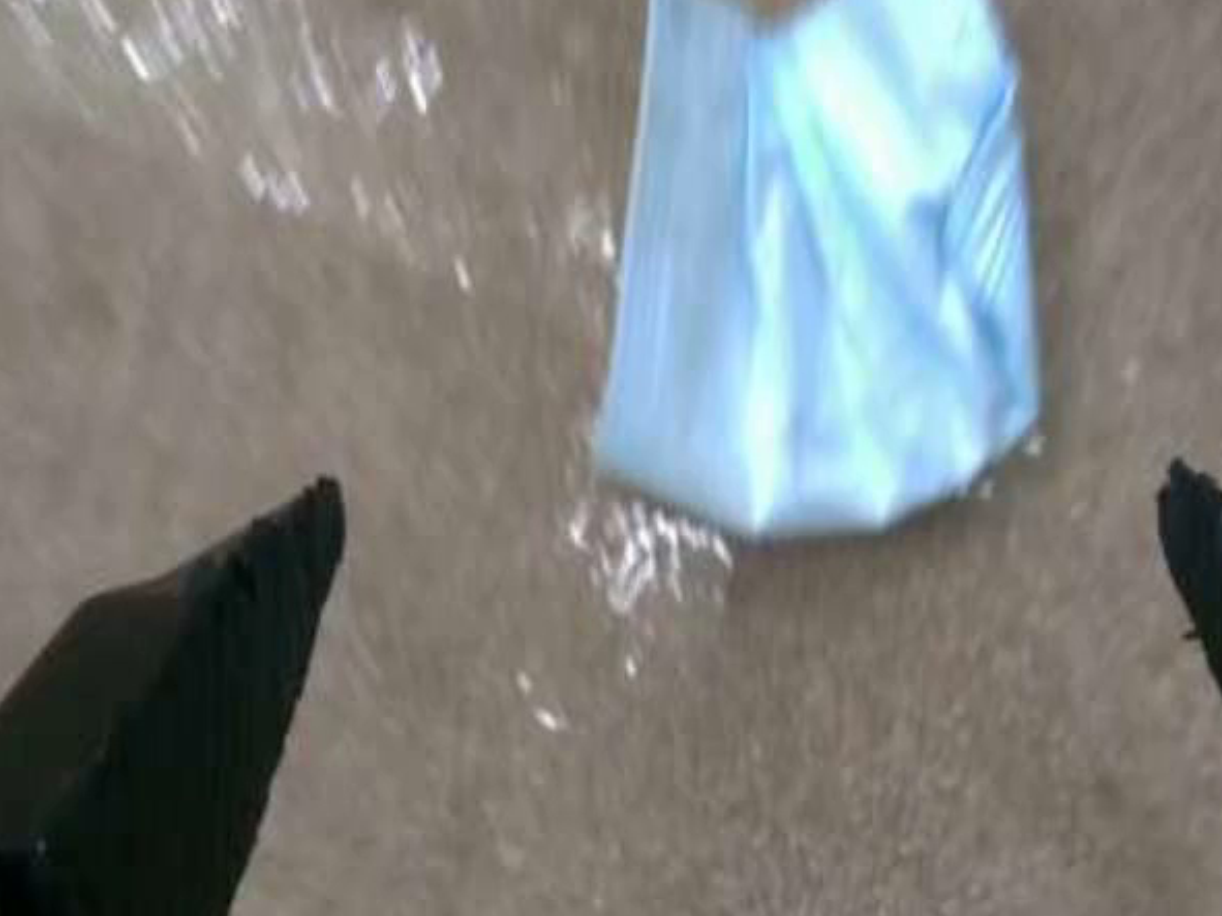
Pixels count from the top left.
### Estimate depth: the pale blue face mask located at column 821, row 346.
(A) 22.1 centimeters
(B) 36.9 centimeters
A

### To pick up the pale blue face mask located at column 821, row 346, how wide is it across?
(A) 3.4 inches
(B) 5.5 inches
A

